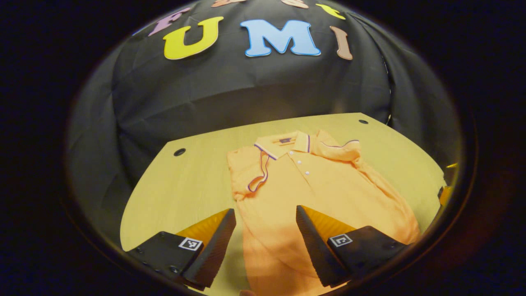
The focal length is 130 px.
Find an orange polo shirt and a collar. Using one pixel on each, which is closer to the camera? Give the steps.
Orange polo shirt: at (296, 169), depth ≈ 29.1 cm
Collar: at (276, 144), depth ≈ 38.5 cm
Compare the depths: 29.1 < 38.5
Closer: orange polo shirt
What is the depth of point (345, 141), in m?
0.38
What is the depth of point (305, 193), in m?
0.23
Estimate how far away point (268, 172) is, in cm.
29.3
